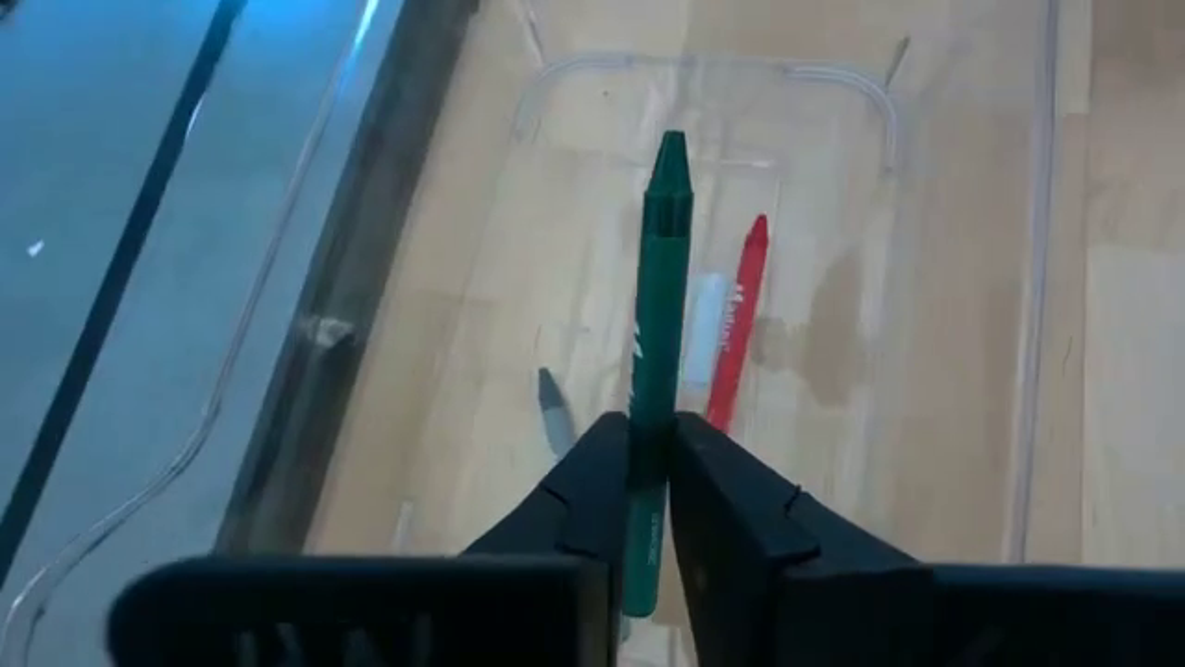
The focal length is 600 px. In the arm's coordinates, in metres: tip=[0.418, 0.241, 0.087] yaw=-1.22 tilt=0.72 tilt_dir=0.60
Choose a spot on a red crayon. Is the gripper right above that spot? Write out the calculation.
Red crayon: pixel (735, 321)
Spot straight below the gripper: (688, 491)
Offset right in the picture ≈ 0.018 m
Offset up in the picture ≈ 0.056 m
Picture right, in the arm's axes = (cos(yaw), sin(yaw)) = (cos(-1.22), sin(-1.22)) = (0.344, -0.939)
Picture up, in the arm's axes = (-sin(yaw), cos(yaw)) = (0.939, 0.344)
Move = offset right × picture right + offset up × picture up = 0.018 × (0.344, -0.939) + 0.056 × (0.939, 0.344) = (0.059, 0.002) m
Target = tip + move = (0.418, 0.241) + (0.059, 0.002) = (0.477, 0.243) m
Length of the move = √(0.059² + 0.002²) = 0.059 m
Lined up (within 0.02 m)? 0.059 ≥ 0.02, so no
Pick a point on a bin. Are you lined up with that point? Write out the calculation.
Bin: pixel (871, 112)
Spot straight below the gripper: (688, 491)
Offset right in the picture ≈ 0.073 m
Offset up in the picture ≈ 0.133 m
Picture right, in the arm's axes = (cos(yaw), sin(yaw)) = (cos(-1.22), sin(-1.22)) = (0.344, -0.939)
Picture up, in the arm's axes = (-sin(yaw), cos(yaw)) = (0.939, 0.344)
Move = offset right × picture right + offset up × picture up = 0.073 × (0.344, -0.939) + 0.133 × (0.939, 0.344) = (0.150, -0.023) m
Target = tip + move = (0.418, 0.241) + (0.150, -0.023) = (0.568, 0.218) m
Length of the move = √(0.150² + (-0.023)²) = 0.152 m
Lined up (within 0.02 m)? 0.152 ≥ 0.02, so no
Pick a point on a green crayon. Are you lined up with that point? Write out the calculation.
Green crayon: pixel (652, 352)
Spot straight below the gripper: (688, 491)
Offset right in the picture ≈ 0.003 m
Offset up in the picture ≈ 0.011 m
Picture right, in the arm's axes = (cos(yaw), sin(yaw)) = (cos(-1.22), sin(-1.22)) = (0.344, -0.939)
Picture up, in the arm's axes = (-sin(yaw), cos(yaw)) = (0.939, 0.344)
Move = offset right × picture right + offset up × picture up = 0.003 × (0.344, -0.939) + 0.011 × (0.939, 0.344) = (0.011, 0.001) m
Target = tip + move = (0.418, 0.241) + (0.011, 0.001) = (0.429, 0.242) m
Length of the move = √(0.011² + 0.001²) = 0.011 m
Lined up (within 0.02 m)? 0.011 < 0.02, so yes
